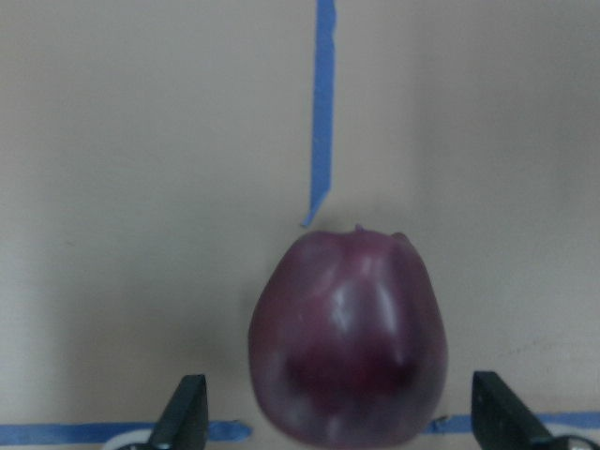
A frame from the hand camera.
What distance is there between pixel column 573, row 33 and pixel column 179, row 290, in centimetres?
23 cm
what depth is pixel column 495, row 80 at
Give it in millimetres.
212 mm
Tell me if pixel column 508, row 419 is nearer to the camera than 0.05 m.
No
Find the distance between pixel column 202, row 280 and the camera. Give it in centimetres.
21 cm
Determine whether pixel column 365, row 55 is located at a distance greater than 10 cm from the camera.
Yes
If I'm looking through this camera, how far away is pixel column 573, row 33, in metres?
0.21 m
